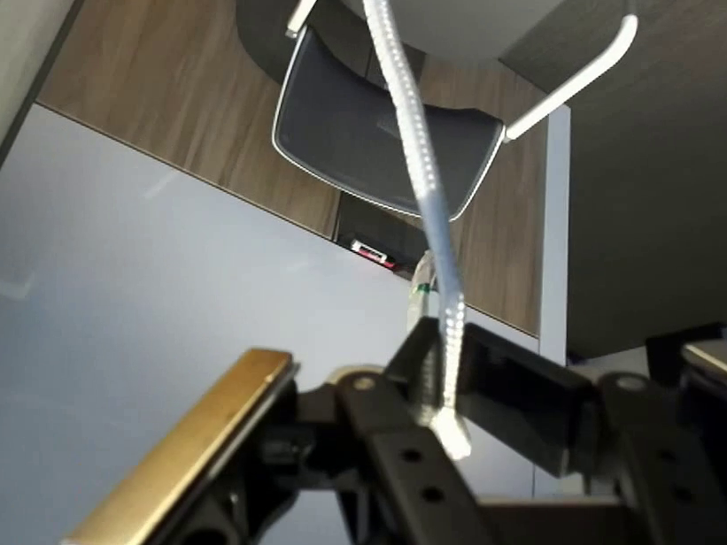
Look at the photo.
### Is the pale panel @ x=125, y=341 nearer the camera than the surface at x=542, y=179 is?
Yep

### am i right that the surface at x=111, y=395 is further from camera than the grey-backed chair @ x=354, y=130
Nope

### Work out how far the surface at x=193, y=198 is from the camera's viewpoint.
Approx. 4.3ft

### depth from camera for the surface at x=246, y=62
Approx. 4.8ft

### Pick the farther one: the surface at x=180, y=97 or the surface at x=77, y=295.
The surface at x=180, y=97

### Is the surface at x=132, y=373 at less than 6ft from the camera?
Yep

